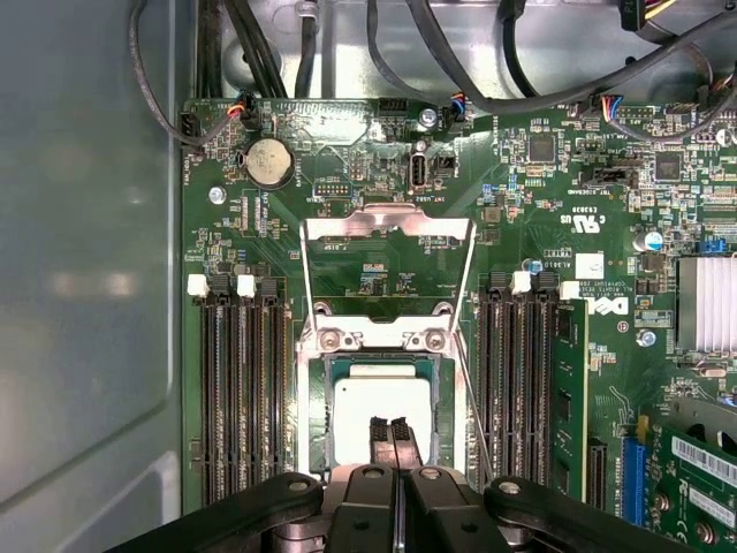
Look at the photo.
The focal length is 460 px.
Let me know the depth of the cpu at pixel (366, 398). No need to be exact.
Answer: 201 millimetres
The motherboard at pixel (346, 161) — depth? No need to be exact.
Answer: 208 millimetres
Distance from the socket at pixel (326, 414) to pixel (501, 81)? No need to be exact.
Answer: 179 millimetres
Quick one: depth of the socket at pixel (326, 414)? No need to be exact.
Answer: 206 millimetres
